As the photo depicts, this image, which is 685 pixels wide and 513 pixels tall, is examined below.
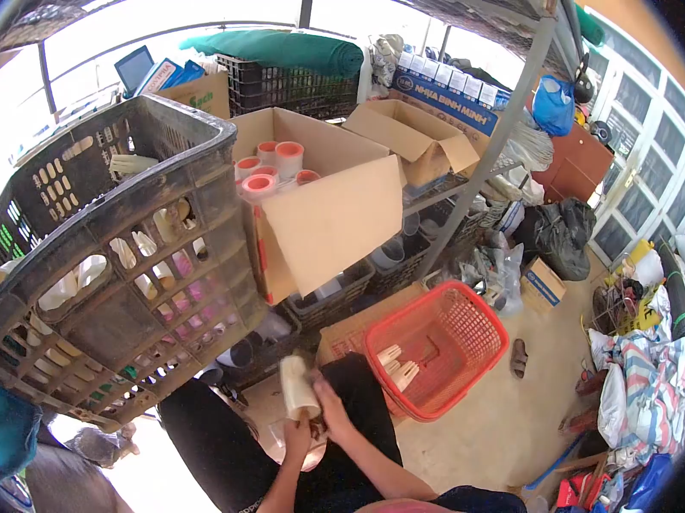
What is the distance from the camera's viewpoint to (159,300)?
19.7 centimetres

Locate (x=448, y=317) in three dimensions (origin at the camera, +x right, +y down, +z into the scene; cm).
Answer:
(40.4, 23.0, 93.5)

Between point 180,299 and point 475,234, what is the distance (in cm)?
167.2

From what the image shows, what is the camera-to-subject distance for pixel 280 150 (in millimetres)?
466

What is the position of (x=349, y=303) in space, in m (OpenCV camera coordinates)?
(0.028, 0.190, 1.074)

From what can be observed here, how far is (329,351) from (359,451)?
435 mm

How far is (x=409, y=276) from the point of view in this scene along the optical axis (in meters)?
1.321

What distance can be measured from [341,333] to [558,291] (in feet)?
4.855

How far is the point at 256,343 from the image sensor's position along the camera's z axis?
0.786 m

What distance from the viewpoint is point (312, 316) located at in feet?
3.145

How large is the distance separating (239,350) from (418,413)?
536 millimetres

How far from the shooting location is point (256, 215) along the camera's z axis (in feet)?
0.863

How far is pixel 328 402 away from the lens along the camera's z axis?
0.481 meters

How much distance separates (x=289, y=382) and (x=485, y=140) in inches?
32.93

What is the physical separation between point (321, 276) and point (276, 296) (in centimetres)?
11.0

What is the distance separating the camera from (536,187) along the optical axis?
5.114 feet

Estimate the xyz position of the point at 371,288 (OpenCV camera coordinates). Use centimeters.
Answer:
(12.5, 13.9, 112.8)

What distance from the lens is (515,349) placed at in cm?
122.6
